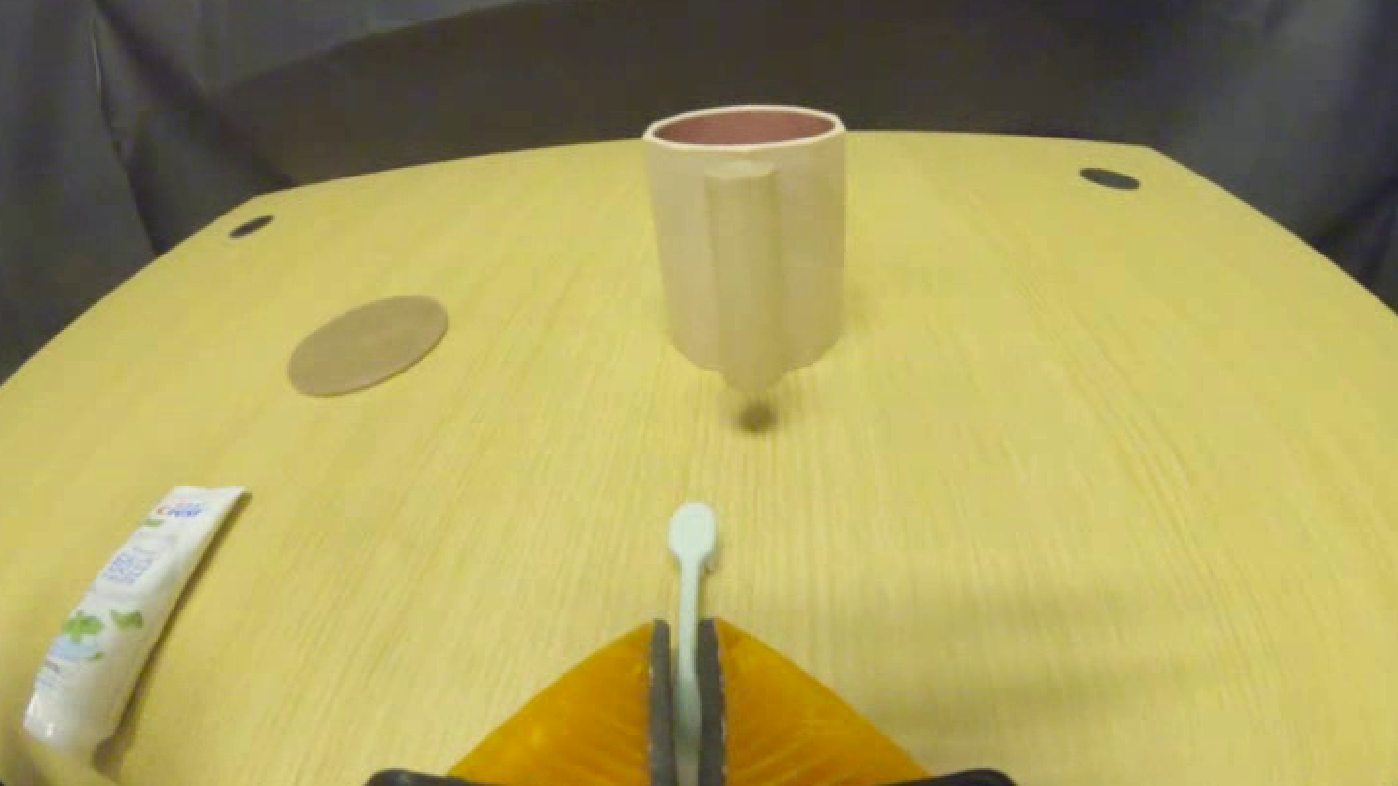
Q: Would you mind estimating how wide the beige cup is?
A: About 7.1 centimeters
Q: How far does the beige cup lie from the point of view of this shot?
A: About 18.8 centimeters
